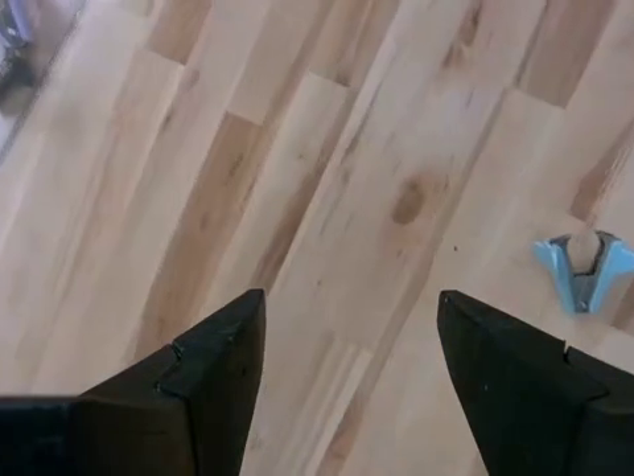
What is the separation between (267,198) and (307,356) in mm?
121

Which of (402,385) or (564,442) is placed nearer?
(564,442)

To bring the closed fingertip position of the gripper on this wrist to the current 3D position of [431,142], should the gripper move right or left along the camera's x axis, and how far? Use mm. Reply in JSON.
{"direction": "right", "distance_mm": 72}

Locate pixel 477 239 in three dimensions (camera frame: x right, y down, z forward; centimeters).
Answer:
(11.2, 0.1, 30.0)

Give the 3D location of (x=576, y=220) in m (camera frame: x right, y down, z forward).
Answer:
(0.176, -0.012, 0.291)

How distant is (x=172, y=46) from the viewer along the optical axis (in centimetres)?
32.8

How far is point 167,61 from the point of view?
12.95 inches

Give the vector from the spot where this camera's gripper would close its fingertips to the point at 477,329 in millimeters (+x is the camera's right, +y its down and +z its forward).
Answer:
(23, -2, -25)

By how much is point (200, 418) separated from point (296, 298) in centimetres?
25.6

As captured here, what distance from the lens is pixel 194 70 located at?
0.326 m

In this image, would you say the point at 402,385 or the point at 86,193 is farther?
the point at 86,193

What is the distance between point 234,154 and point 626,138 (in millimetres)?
272

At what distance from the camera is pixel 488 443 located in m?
0.085

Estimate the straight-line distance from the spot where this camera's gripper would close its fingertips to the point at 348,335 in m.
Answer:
0.211

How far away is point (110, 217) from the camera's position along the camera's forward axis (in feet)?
1.108

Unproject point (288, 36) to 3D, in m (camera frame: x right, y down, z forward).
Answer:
(-0.021, -0.149, 0.316)

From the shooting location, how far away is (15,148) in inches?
13.71

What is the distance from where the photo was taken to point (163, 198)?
0.331 m

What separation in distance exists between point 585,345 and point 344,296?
168 millimetres

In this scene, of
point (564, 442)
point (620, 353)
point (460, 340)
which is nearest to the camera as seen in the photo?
point (564, 442)

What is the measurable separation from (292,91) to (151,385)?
0.940ft

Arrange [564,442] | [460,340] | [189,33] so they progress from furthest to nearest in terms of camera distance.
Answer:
[189,33] → [460,340] → [564,442]

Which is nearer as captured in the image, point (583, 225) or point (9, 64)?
point (583, 225)

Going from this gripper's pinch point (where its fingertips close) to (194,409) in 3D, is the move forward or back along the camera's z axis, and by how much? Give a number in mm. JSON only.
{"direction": "back", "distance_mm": 49}

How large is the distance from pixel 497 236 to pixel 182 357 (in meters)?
0.273

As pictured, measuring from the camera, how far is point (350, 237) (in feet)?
1.024

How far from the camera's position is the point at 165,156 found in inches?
13.01
